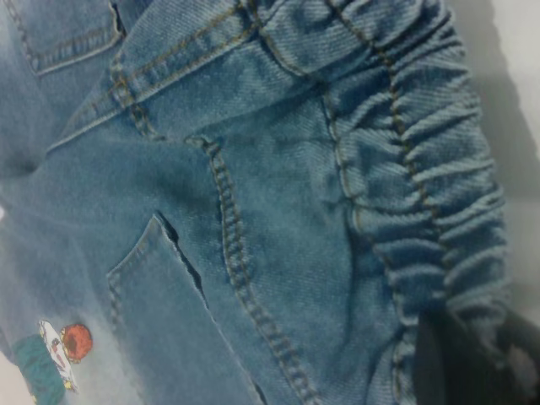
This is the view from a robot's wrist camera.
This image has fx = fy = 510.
In terms of distance to the camera, between pixel column 433, row 328 and pixel column 14, row 27 the larger belongs to pixel column 14, row 27.
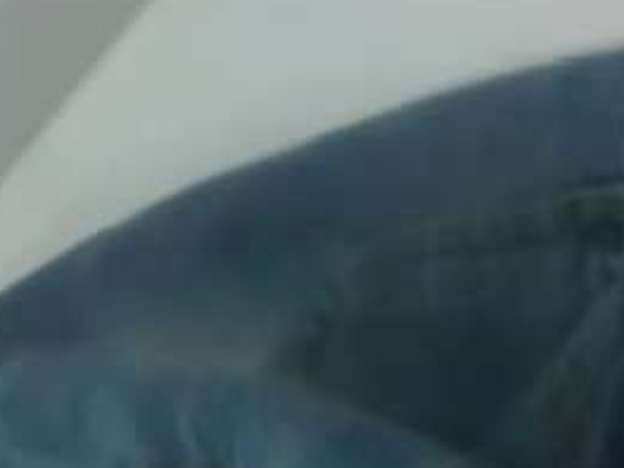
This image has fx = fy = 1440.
In terms of distance to the camera, between pixel column 205, row 86 and pixel column 416, row 24 the larger belongs to pixel column 205, row 86.
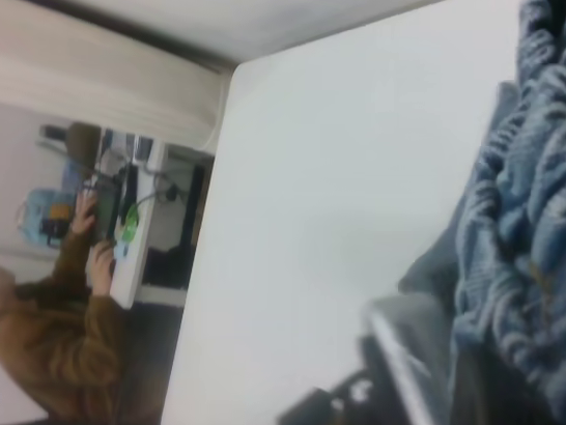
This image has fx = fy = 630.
In terms of distance to the camera, between pixel column 87, row 388 and pixel column 26, row 85 the larger belongs to pixel column 87, row 388.
